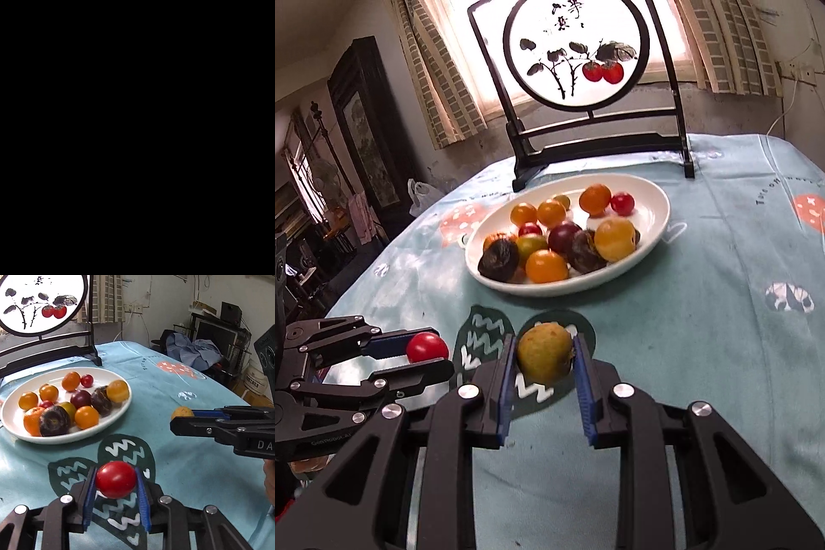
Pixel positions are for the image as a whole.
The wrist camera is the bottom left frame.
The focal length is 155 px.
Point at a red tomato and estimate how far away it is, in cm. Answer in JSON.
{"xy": [116, 479], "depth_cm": 10.2}
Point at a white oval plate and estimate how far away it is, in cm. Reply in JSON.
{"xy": [15, 412], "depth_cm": 25.7}
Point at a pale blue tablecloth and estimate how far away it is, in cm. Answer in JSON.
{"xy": [203, 462], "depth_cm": 20.2}
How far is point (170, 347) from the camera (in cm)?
103.1
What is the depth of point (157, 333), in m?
1.22
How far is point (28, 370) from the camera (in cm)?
45.0
